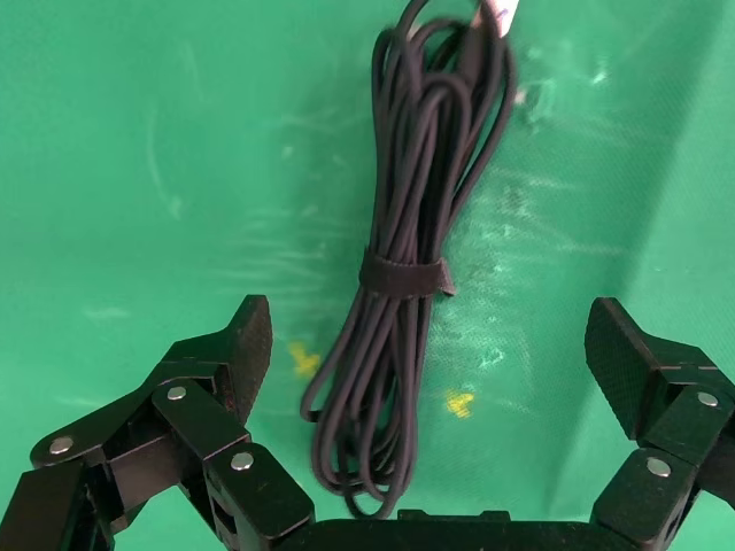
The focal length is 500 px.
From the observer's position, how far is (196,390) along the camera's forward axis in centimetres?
10.6

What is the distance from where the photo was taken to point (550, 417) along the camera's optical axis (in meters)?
0.194

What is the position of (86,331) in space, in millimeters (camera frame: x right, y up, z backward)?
(-115, -23, -213)

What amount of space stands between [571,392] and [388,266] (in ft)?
0.300

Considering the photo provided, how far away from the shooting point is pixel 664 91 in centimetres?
16.1

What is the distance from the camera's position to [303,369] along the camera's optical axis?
0.666 ft

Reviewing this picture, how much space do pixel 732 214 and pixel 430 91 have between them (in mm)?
115

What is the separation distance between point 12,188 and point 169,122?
0.071 m

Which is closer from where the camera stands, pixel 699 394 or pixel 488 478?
pixel 699 394

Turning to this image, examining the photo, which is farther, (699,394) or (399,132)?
(399,132)

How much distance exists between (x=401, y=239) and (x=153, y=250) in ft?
0.332

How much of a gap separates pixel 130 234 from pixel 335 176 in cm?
8.5

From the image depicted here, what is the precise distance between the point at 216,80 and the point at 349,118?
0.162 ft

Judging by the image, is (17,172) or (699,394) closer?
(699,394)

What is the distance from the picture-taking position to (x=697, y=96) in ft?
0.523

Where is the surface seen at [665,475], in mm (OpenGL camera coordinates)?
(49, -33, -78)

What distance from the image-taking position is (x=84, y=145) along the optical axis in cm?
19.4

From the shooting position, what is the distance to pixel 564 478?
7.82 inches

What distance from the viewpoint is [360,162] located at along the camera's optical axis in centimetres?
18.0

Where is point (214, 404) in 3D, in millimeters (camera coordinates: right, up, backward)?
(-30, -26, -102)

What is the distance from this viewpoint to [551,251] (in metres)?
0.179
